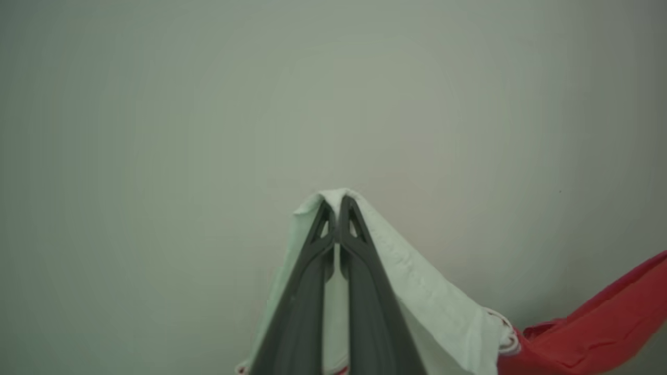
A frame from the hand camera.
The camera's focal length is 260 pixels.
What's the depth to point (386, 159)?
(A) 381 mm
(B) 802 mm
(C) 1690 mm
(A)
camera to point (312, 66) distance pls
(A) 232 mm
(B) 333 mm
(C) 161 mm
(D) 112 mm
(B)
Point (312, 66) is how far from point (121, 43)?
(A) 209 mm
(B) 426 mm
(A)
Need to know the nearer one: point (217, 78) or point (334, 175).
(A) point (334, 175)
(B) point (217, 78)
(B)
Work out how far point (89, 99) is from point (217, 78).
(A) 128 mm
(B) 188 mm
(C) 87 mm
(A)
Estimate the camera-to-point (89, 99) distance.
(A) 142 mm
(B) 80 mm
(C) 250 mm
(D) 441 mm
(C)
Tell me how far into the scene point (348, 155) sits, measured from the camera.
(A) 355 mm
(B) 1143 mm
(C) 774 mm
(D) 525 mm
(A)
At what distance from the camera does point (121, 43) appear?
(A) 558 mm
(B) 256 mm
(B)
